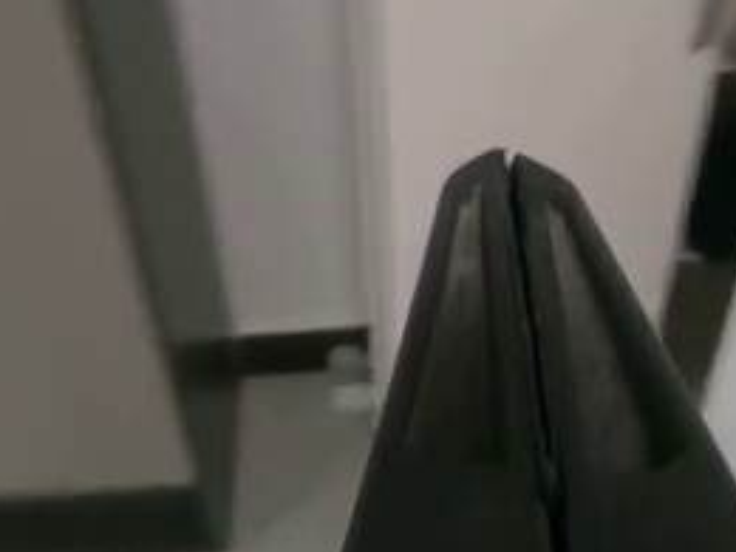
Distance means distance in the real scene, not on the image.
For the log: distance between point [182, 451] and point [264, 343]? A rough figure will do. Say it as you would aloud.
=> twenty-seven centimetres
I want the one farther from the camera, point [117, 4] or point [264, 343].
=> point [264, 343]
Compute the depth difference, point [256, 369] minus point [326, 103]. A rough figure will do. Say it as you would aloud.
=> seventeen centimetres
